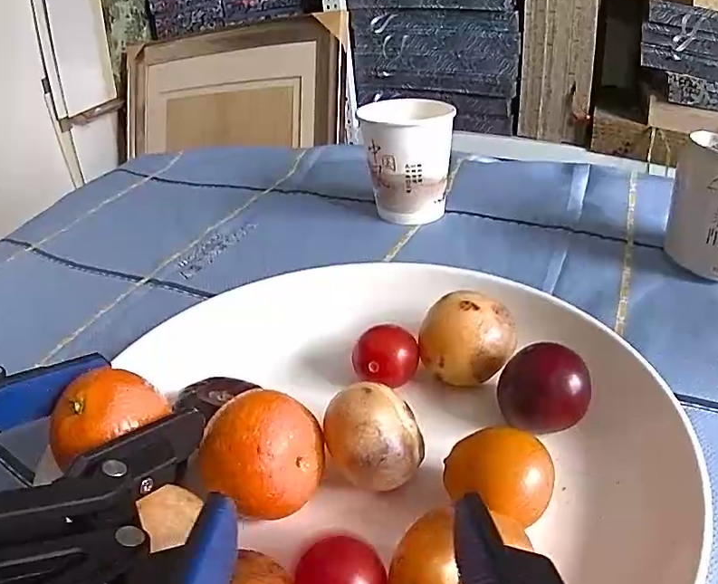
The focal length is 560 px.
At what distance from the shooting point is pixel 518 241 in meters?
0.39

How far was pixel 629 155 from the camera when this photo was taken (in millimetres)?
1092

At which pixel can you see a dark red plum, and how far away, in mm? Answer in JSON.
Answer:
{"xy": [542, 386], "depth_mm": 210}

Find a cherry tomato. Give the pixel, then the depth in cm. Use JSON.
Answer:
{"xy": [339, 579], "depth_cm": 15.0}

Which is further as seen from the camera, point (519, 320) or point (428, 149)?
point (428, 149)

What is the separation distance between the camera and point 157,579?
79mm

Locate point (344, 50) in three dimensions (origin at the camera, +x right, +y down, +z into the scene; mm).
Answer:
(-31, -555, 1192)

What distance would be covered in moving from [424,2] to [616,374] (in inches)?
45.24

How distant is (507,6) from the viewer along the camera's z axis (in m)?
1.07

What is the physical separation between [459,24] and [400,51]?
0.15 m

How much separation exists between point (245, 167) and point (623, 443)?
1.524 feet

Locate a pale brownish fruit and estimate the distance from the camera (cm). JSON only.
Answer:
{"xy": [370, 435], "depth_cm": 18.7}

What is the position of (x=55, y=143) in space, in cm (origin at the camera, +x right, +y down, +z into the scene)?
(-80.4, -42.3, 130.8)

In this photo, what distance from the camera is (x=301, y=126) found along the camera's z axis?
125.9 centimetres

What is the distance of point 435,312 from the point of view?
0.820 ft

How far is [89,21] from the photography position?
1286 mm

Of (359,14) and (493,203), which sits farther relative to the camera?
(359,14)

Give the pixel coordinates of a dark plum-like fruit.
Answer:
[214, 396]

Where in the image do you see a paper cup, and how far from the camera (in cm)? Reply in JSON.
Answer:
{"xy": [405, 160], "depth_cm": 39.0}

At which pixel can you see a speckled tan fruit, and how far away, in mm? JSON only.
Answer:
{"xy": [466, 337], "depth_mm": 238}

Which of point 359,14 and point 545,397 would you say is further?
point 359,14

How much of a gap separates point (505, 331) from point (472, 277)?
0.05 metres

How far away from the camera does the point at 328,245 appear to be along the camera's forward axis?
40.1 cm
